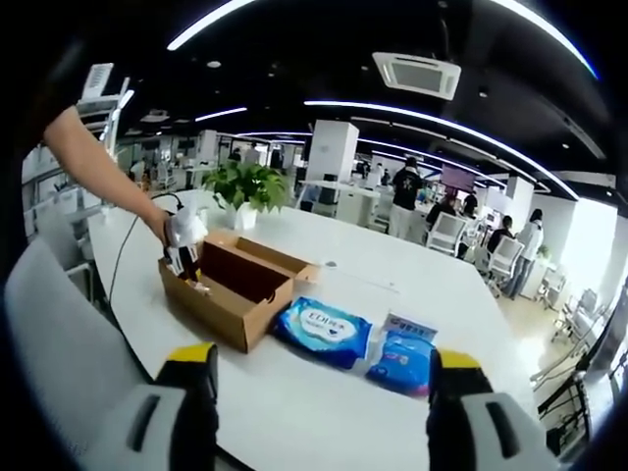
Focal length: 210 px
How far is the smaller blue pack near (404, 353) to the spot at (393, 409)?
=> 10.0 cm.
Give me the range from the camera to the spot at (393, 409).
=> 24.8 cm.
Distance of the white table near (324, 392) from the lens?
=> 27.4 cm.
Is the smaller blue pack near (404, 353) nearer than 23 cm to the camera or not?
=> No.
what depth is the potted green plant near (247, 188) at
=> 75.9 cm.
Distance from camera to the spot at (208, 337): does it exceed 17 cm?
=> Yes.
